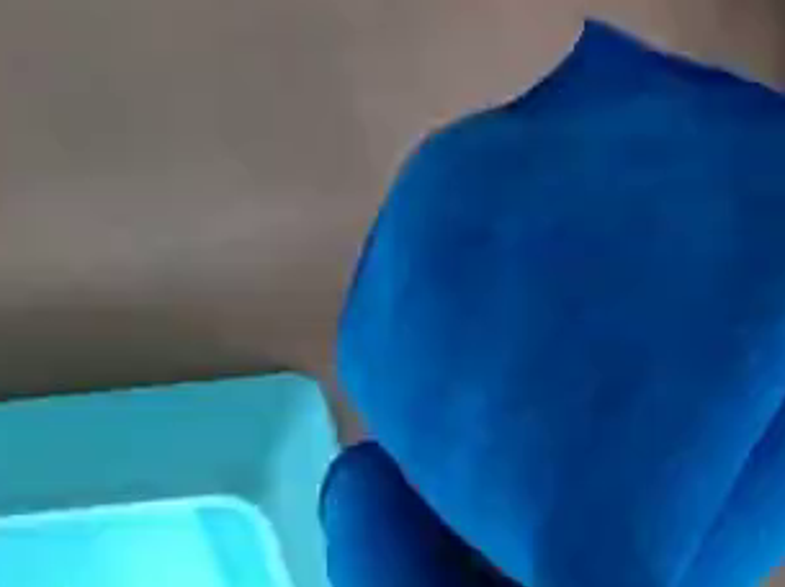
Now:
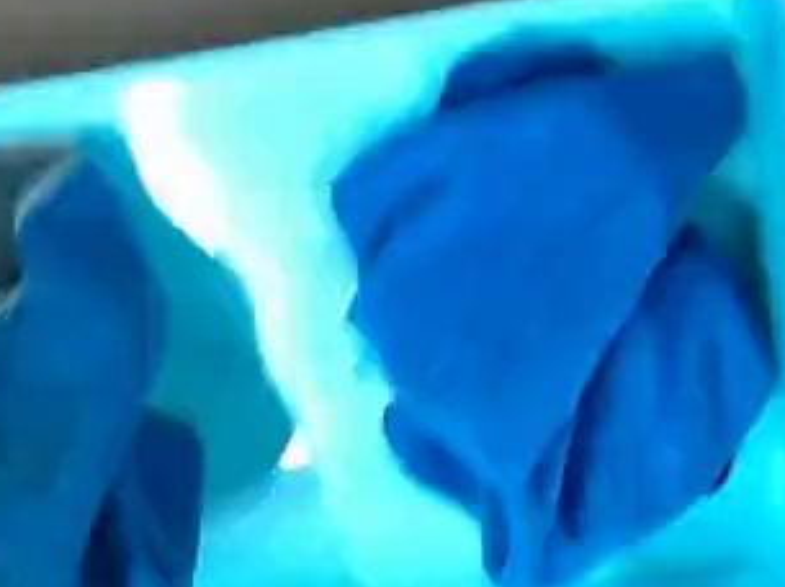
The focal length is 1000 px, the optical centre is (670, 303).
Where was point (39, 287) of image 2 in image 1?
out of view
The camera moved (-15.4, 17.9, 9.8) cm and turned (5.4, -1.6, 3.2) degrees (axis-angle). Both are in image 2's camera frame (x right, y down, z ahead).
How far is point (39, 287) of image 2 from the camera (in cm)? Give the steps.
Match in image 1: out of view, so can't triangulate
Estimated depth ≈ 31.5 cm
